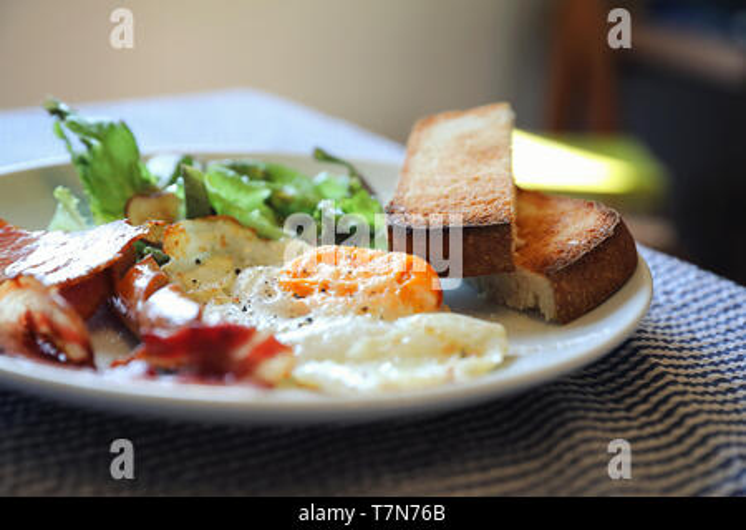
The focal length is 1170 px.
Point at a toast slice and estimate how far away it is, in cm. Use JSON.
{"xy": [458, 189], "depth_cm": 40.3}
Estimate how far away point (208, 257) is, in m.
0.38
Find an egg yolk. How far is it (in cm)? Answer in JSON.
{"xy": [363, 280], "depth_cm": 34.2}
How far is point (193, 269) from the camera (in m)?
0.37
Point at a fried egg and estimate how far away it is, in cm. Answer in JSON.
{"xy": [337, 310], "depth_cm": 33.3}
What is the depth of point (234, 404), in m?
0.28
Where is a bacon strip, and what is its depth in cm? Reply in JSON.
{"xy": [191, 333], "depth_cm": 30.1}
